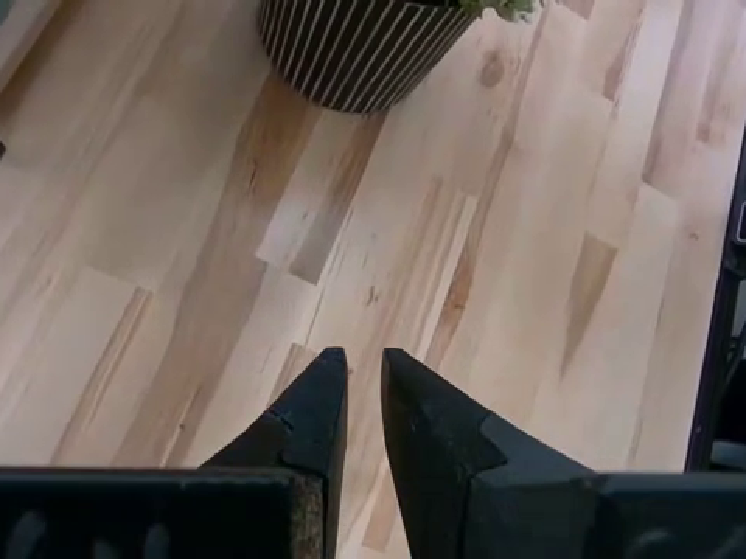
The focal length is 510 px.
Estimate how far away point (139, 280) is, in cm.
30.3
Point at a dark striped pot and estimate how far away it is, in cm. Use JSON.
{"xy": [353, 48], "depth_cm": 28.7}
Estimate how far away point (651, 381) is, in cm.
39.1
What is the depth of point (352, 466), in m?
0.32
